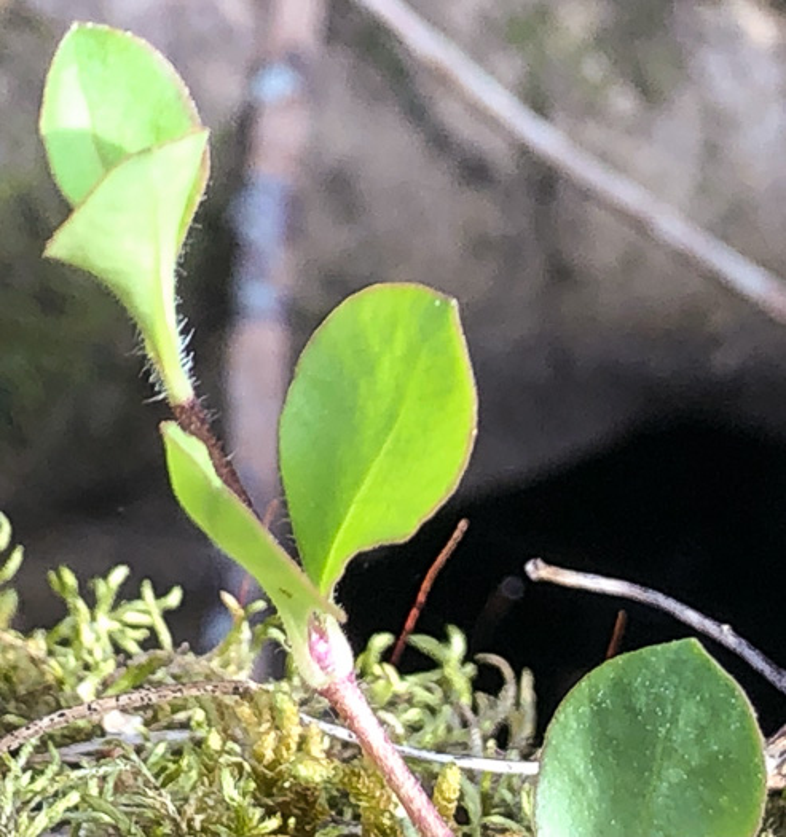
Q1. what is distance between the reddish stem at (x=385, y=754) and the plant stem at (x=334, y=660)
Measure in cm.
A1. 0.6 centimeters

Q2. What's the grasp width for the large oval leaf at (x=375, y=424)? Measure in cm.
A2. 0.9 centimeters

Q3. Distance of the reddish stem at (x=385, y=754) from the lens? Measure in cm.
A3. 8.2 centimeters

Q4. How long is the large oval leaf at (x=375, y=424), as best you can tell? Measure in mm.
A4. 15 millimeters

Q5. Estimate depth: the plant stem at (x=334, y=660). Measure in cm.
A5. 8.0 centimeters

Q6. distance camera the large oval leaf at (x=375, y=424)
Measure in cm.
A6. 7.7 centimeters

